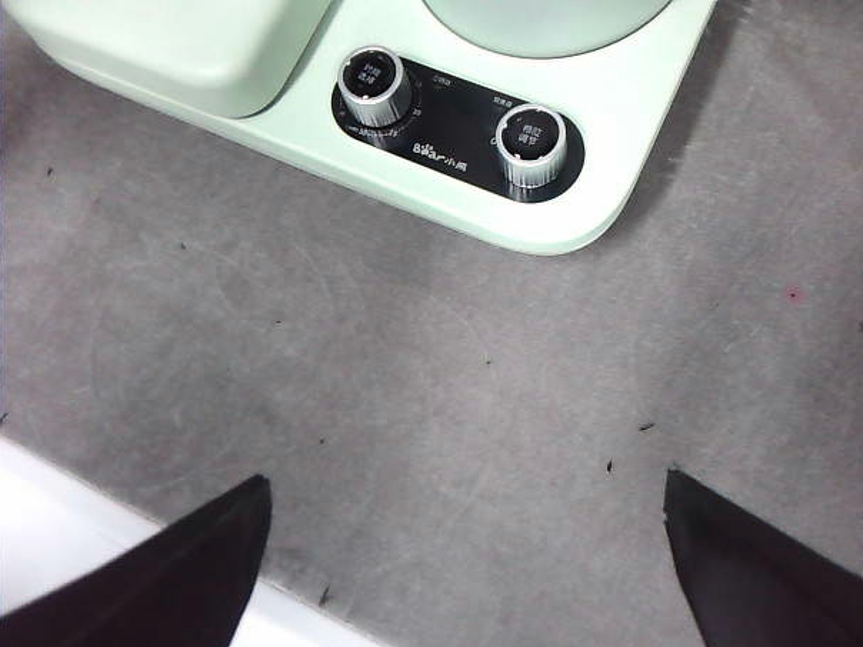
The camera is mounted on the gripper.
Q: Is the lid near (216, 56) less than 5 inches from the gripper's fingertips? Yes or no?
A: no
